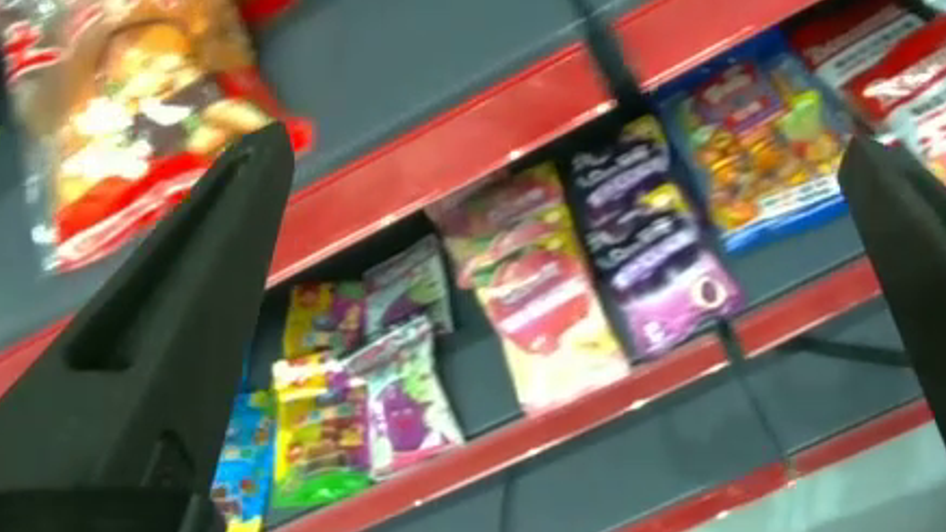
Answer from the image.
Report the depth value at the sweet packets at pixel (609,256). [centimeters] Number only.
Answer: 73.9
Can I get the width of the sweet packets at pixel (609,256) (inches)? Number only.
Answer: 4.7
